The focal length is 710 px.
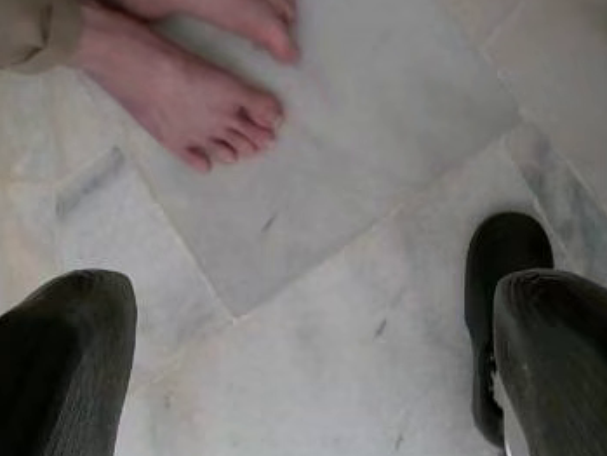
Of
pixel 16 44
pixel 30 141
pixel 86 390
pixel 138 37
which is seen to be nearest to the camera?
pixel 86 390

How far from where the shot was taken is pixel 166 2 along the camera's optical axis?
0.618m

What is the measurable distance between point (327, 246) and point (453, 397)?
0.176m

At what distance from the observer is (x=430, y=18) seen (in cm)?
64.1

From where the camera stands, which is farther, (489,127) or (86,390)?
(489,127)

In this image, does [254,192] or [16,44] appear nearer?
[16,44]

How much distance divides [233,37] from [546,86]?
0.285m

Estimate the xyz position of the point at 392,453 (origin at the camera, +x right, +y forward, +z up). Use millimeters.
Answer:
(80, 646, -206)

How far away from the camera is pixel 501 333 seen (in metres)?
0.106

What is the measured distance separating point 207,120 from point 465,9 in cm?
25.0

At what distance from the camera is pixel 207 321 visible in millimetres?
674

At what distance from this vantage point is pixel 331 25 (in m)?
0.653

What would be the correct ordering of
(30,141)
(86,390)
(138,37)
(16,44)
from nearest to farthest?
1. (86,390)
2. (16,44)
3. (138,37)
4. (30,141)

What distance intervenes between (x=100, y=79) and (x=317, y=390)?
350 millimetres

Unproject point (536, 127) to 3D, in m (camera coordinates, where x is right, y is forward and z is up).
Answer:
(0.202, 0.628, 0.088)

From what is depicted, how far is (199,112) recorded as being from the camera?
0.639m

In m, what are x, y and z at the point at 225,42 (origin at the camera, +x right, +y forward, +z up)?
(-0.075, 0.663, 0.175)

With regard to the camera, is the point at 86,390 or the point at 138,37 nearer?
the point at 86,390

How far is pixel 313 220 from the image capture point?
0.656 m

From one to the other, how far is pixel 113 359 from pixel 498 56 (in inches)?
23.72

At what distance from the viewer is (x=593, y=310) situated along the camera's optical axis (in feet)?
0.268

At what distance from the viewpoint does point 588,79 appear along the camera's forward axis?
0.622 meters
